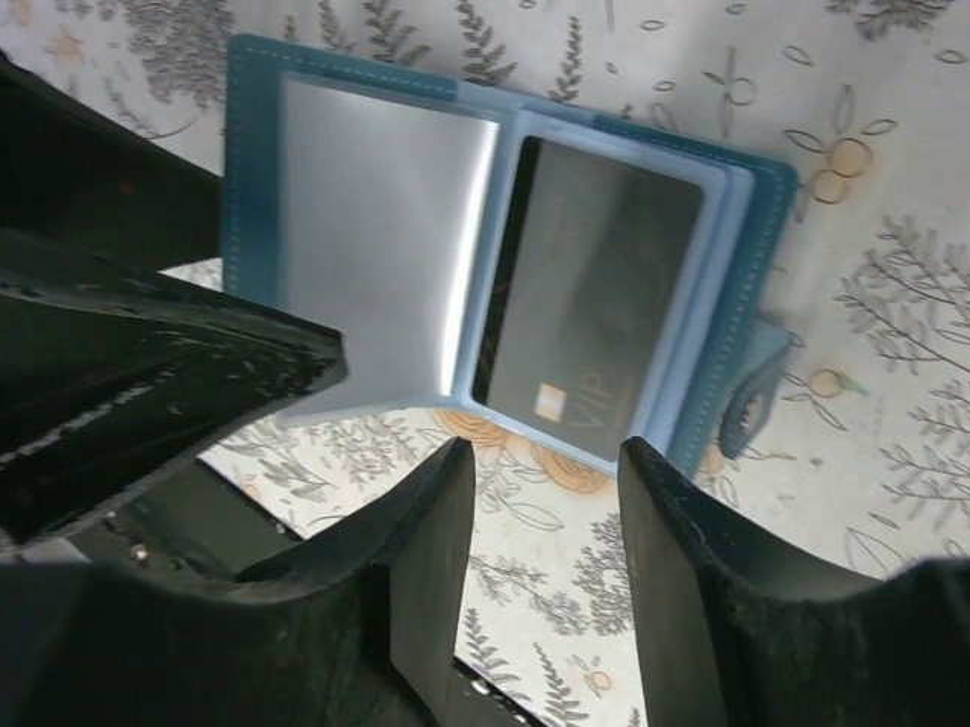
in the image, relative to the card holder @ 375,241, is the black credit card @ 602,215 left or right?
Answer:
right
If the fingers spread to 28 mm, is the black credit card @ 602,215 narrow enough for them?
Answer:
nope
